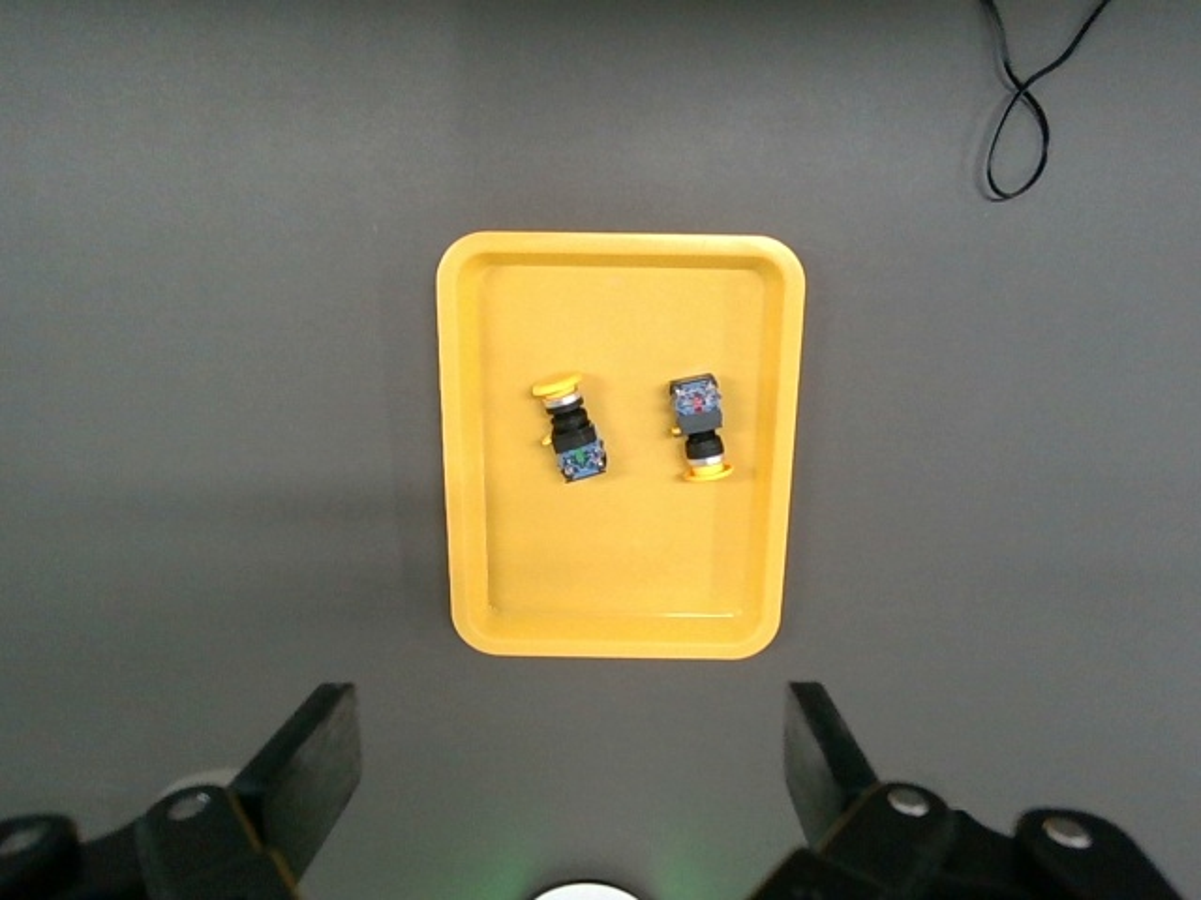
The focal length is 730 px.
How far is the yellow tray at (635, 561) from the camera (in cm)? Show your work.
True size ≈ 33.0 cm
Opposite edges: (615, 654), (621, 234)
Size in pixels = √((621 − 615)² + (654 − 234)²) = 420 px
Depth = focal length × true size / size in pixels = 730 × 33.0 / 420 = 57.4 cm
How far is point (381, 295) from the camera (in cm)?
55.4
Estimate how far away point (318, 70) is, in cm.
51.6
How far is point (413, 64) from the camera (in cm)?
51.4
